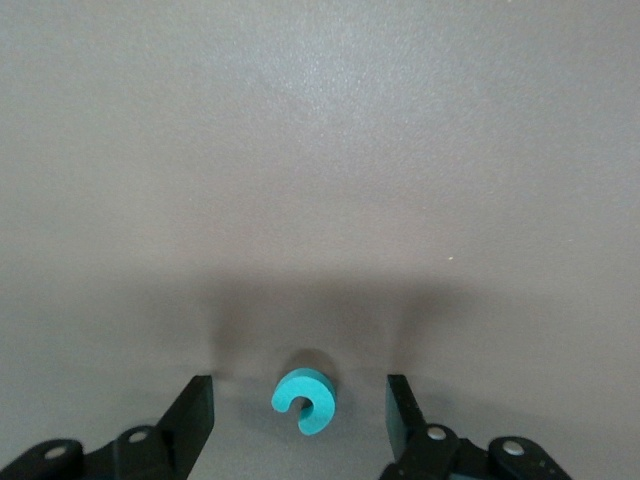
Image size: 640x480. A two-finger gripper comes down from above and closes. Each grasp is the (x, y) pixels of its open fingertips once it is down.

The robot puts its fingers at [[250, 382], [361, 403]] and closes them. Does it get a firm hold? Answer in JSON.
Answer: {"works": true}

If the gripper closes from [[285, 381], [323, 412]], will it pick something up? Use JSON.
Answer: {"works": false, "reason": "too_narrow"}

